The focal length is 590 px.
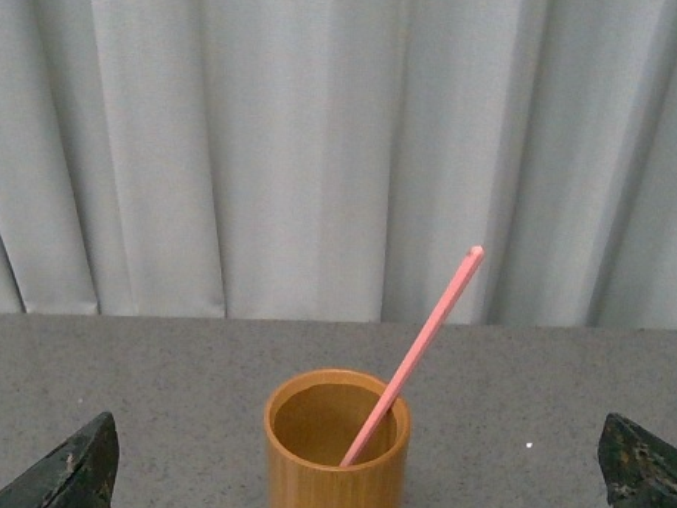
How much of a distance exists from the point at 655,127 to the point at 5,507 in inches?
26.07

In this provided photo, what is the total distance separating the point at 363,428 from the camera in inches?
13.26

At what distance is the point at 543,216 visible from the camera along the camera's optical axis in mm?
637

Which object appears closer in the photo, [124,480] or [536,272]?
[124,480]

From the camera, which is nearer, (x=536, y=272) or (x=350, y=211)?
(x=350, y=211)

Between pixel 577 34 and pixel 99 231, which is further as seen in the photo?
pixel 99 231

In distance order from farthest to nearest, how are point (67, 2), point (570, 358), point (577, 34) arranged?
point (570, 358) → point (577, 34) → point (67, 2)

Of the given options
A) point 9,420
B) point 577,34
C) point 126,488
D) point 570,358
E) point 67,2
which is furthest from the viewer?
point 570,358

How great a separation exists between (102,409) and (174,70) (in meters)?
0.302

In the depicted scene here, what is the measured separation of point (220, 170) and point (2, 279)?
26.6 centimetres

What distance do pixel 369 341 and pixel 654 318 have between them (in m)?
0.331

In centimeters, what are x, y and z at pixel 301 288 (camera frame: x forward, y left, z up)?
(62.2, 4.0, -3.7)

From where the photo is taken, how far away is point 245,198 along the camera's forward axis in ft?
1.945

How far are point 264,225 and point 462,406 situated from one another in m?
0.261

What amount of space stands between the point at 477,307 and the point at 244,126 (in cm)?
31.4

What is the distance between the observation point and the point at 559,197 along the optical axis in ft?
2.043

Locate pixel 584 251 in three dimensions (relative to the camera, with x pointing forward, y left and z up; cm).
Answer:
(62.4, -25.3, 0.1)

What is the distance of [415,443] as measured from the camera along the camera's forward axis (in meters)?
0.477

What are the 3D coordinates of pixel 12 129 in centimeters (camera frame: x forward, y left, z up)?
(51.6, 29.3, 11.3)

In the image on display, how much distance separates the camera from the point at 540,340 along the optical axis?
2.036ft

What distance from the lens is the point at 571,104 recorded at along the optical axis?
0.584m

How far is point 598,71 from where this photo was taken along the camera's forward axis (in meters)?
0.563

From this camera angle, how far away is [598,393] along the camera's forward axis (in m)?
0.545
